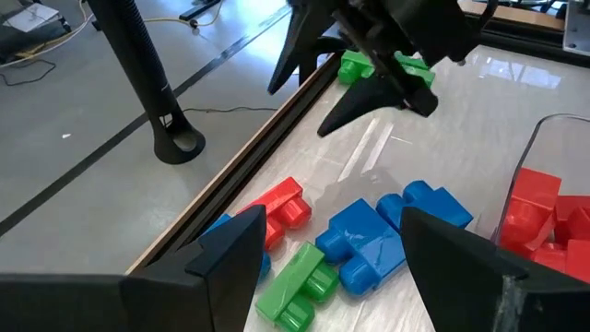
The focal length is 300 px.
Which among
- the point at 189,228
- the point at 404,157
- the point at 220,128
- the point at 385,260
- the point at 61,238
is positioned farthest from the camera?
the point at 220,128

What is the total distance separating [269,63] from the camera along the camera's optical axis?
6.500 ft

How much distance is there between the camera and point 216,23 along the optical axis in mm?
2362

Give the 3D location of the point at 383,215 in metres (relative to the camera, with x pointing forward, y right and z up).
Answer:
(0.269, 0.077, -0.042)

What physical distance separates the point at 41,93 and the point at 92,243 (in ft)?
4.35

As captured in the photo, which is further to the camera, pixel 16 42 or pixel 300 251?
pixel 16 42

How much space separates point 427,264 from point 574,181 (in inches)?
13.37

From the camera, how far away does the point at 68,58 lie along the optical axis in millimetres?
2171

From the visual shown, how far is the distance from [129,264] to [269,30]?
1.86 m

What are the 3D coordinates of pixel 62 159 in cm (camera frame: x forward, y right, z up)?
(153.0, -122.0, 5.0)

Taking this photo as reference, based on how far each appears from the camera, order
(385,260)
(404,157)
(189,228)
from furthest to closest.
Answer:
1. (404,157)
2. (189,228)
3. (385,260)

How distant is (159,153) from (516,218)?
59.52 inches

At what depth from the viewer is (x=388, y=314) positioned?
236 millimetres

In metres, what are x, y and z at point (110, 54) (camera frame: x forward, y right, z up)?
(2.171, -1.378, 0.836)

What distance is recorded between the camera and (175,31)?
7.538 feet

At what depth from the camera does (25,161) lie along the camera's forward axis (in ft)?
5.02

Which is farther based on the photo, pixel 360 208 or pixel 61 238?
pixel 61 238

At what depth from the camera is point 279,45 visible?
212.4cm

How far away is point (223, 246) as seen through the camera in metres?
0.07

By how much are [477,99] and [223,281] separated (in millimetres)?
434

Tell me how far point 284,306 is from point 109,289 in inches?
7.72

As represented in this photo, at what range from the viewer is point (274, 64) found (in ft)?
6.46

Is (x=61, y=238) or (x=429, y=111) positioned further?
(x=61, y=238)
